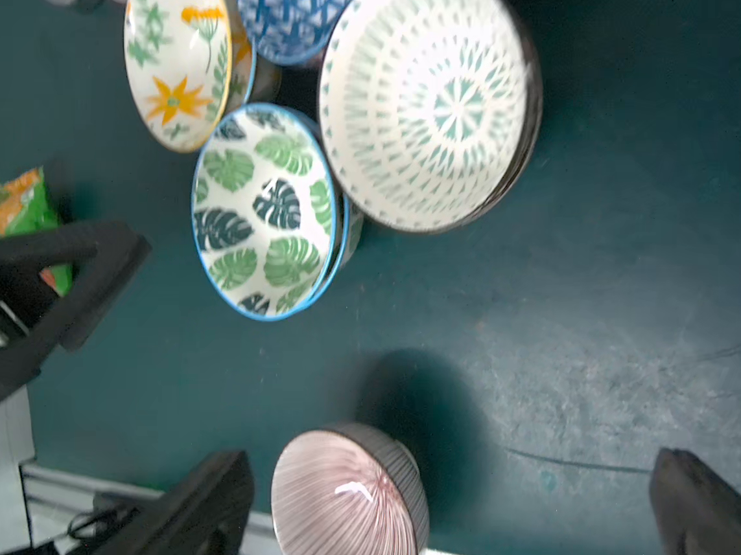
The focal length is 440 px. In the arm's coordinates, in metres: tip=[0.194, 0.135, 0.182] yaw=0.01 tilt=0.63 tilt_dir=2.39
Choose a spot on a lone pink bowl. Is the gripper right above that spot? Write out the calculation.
Lone pink bowl: at (351, 524)
Going straight down, the gripper lands at: (575, 318)
Gap right in the picture ≈ -0.136 m
Gap up in the picture ≈ -0.140 m
Picture right, in the arm's axes = (cos(yaw), sin(yaw)) = (cos(0.01), sin(0.01)) = (1.000, 0.010)
Picture up, in the arm's axes = (-sin(yaw), cos(yaw)) = (-0.010, 1.000)
Move = gap right * picture right + gap up * picture up = -0.136 * (1.000, 0.010) + (-0.140) * (-0.010, 1.000) = (-0.135, -0.141) m
New position = tip + move = (0.194, 0.135) + (-0.135, -0.141) = (0.059, -0.006) m
Distance to move = sqrt((-0.135)^2 + (-0.141)^2) = 0.195 m
Lined up (within 0.02 m)? 0.195 >= 0.02, so no
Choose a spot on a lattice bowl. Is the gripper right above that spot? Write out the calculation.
Lattice bowl: at (424, 100)
Going straight down, the gripper lands at: (575, 318)
Gap right in the picture ≈ -0.083 m
Gap up in the picture ≈ 0.117 m
Picture right, in the arm's axes = (cos(yaw), sin(yaw)) = (cos(0.01), sin(0.01)) = (1.000, 0.010)
Picture up, in the arm's axes = (-sin(yaw), cos(yaw)) = (-0.010, 1.000)
Move = gap right * picture right + gap up * picture up = -0.083 * (1.000, 0.010) + 0.117 * (-0.010, 1.000) = (-0.084, 0.116) m
New position = tip + move = (0.194, 0.135) + (-0.084, 0.116) = (0.110, 0.251) m
Distance to move = sqrt((-0.084)^2 + 0.116^2) = 0.143 m
Lined up (within 0.02 m)? 0.143 >= 0.02, so no
